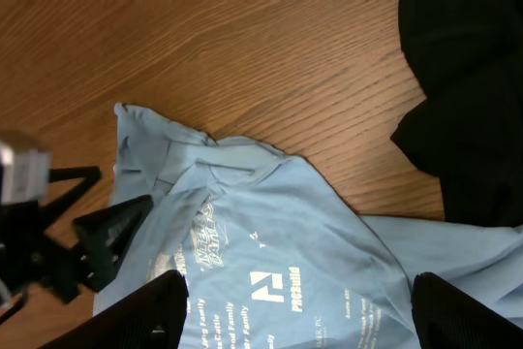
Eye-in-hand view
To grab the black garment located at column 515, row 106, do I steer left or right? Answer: I'd say right.
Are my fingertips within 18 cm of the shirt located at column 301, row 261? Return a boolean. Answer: false
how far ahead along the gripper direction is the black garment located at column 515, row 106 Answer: Approx. 18.6 cm.
